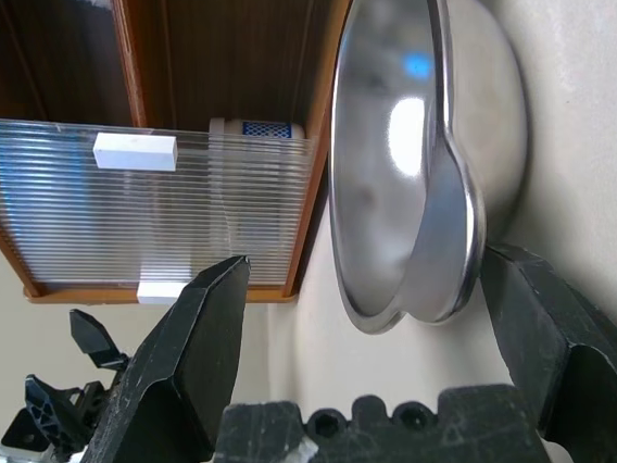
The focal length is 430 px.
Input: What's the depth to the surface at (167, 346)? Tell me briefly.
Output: The surface at (167, 346) sits about 7.3 centimeters away.
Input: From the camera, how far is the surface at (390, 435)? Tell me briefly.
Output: It's about 6.1 centimeters away.
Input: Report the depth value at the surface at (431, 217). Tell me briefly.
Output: Roughly 9.6 centimeters.
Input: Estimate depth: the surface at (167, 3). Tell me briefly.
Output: Depth: 43.2 centimeters.
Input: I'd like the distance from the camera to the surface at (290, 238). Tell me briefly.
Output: 46.5 centimeters.
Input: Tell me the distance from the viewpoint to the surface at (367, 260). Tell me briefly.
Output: Around 19.9 centimeters.
